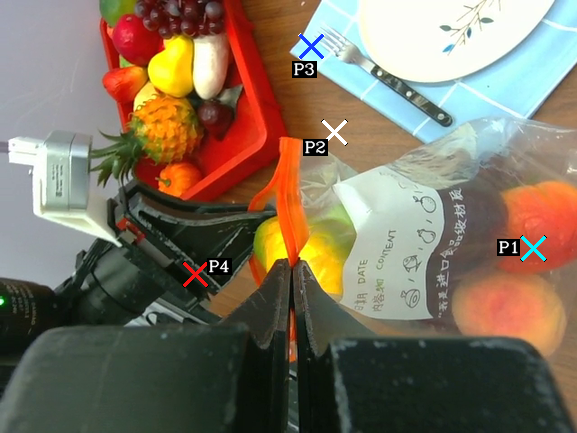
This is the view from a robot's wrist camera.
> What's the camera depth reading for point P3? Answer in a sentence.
The range from the camera to point P3 is 47.9 centimeters.
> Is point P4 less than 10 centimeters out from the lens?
no
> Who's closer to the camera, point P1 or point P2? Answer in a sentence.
Measured from the camera, the closer of point P1 and point P2 is point P1.
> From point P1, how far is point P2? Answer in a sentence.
The segment joining point P1 and point P2 has a length of 27.9 centimeters.
